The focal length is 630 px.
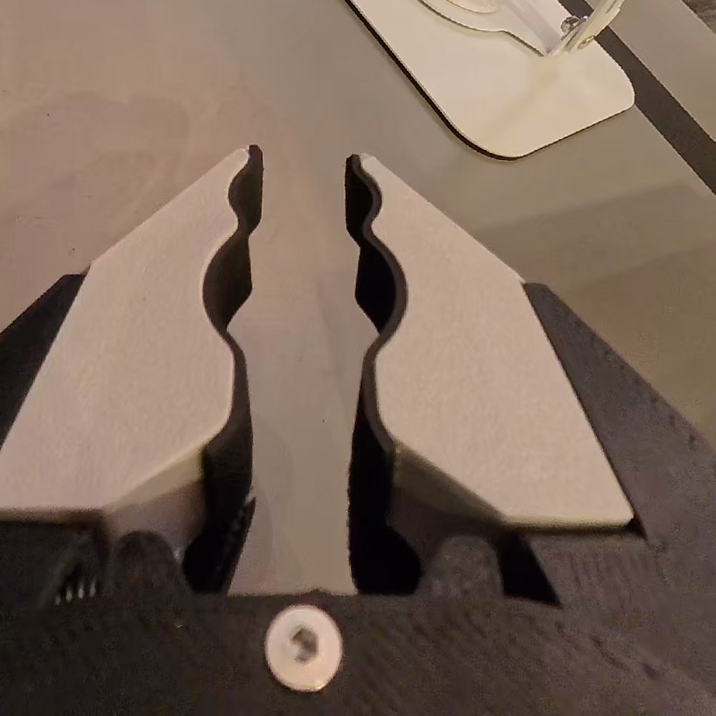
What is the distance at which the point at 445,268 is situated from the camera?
98mm

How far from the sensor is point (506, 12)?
0.335 m

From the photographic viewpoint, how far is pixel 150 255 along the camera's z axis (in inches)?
3.73

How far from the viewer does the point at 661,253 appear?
0.317 metres

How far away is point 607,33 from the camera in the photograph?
39.6 centimetres

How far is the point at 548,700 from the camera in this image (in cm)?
5.6

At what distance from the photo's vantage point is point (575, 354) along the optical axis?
8.7cm

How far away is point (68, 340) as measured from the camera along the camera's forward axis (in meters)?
0.081
